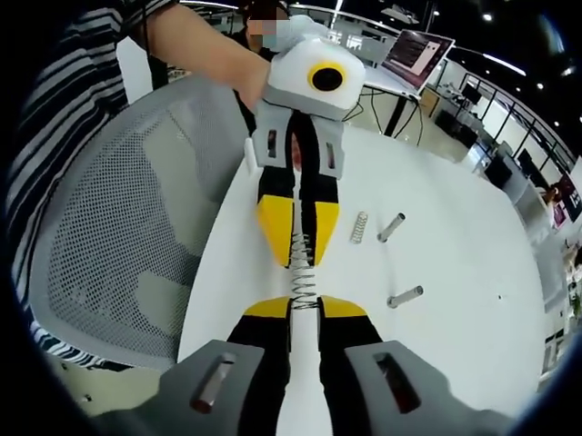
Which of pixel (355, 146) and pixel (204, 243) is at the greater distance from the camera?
pixel (355, 146)
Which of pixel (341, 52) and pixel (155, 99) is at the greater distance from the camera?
pixel (155, 99)
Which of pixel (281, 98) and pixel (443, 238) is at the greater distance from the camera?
pixel (443, 238)
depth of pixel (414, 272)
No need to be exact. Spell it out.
twenty-four centimetres
